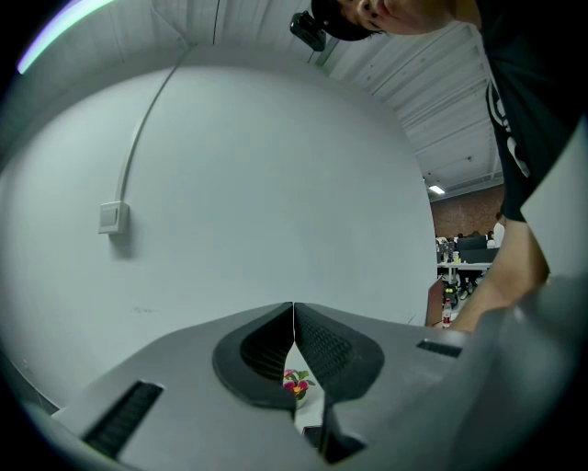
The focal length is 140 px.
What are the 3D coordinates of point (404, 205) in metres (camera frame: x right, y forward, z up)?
(0.757, 0.793, 0.208)

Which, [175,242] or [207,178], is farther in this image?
[207,178]

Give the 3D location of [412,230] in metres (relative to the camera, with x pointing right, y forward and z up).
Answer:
(0.831, 0.807, 0.039)

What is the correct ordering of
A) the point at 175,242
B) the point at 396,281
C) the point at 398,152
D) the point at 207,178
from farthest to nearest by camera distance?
the point at 398,152 → the point at 396,281 → the point at 207,178 → the point at 175,242

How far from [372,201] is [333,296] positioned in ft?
1.65

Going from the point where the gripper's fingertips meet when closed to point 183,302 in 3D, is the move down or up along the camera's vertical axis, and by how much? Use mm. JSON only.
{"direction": "down", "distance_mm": 133}

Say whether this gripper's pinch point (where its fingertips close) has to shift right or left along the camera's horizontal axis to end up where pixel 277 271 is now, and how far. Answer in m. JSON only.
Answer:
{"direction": "left", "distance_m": 0.057}

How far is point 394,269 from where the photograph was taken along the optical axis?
0.67 meters

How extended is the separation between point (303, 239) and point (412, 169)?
132.1 cm

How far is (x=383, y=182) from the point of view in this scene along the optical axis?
0.71 meters

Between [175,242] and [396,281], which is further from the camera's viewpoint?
[396,281]

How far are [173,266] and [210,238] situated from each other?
13.6cm

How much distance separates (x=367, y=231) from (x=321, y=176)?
1.083ft

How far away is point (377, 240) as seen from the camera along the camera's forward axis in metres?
0.63

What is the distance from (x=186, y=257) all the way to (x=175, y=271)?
54 millimetres

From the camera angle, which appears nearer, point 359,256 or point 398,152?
point 359,256

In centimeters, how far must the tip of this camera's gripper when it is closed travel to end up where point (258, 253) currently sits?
32.1

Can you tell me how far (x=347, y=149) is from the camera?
62.2 centimetres

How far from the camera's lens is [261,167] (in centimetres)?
44.0

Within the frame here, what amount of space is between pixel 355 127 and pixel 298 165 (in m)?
0.57

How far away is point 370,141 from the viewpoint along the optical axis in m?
0.73

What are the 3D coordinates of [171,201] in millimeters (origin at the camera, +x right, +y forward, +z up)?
(-358, 325, 103)

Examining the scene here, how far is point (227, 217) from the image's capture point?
0.39m

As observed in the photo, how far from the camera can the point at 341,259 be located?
525 mm

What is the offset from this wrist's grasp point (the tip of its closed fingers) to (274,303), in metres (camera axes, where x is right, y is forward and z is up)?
(-0.068, 0.297, -0.156)

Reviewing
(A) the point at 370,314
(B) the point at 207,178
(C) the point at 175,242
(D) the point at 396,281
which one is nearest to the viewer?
(C) the point at 175,242

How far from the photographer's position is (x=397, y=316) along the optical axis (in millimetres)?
663
